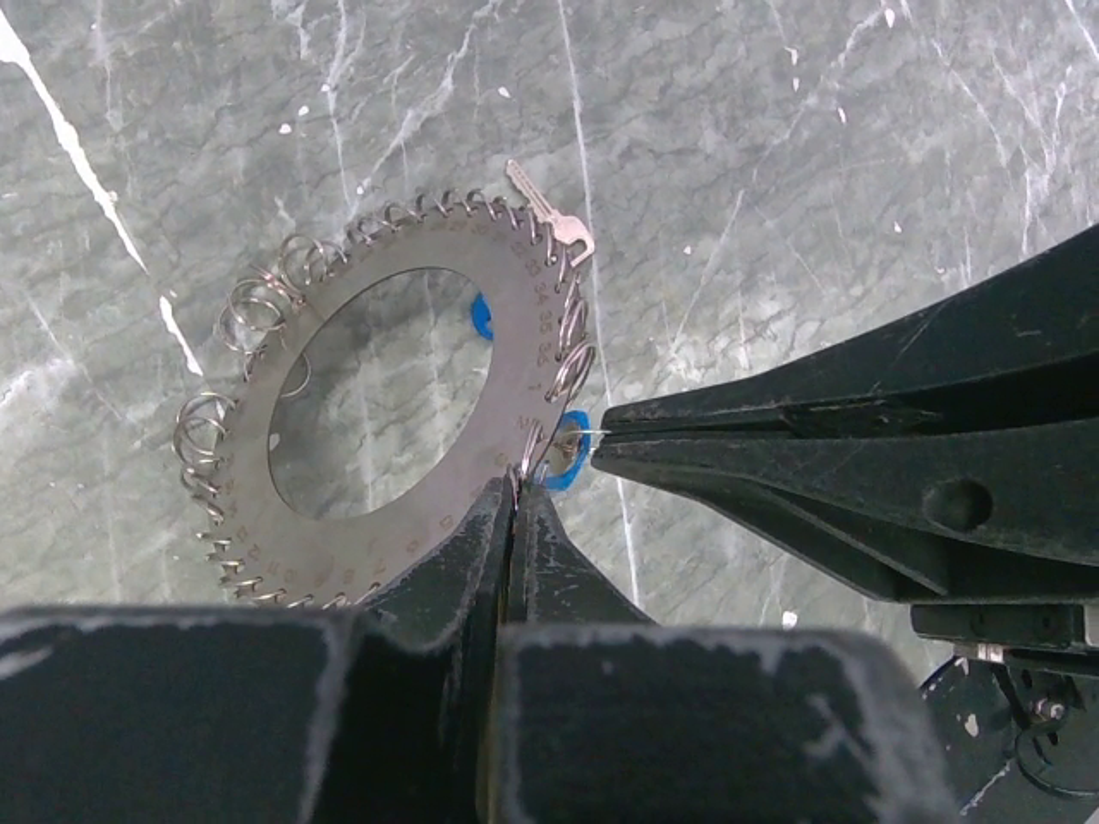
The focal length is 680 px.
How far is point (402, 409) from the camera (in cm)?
26.5
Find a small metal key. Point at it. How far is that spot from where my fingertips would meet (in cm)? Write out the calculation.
Where the fingertips would meet: at (553, 501), depth ≈ 14.9 cm
Small metal key: at (574, 230), depth ≈ 29.4 cm
Forward = object depth - fingertip depth = 29.4 - 14.9 = 14.5 cm
Right of the fingertips ≈ 1.0 cm
Down from the fingertips ≈ -10.0 cm
Straight-line distance = √(forward² + right² + down²) = √(14.5² + 1.0² + (-10.0)²) = 17.6 cm
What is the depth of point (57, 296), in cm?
22.8
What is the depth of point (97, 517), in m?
0.23
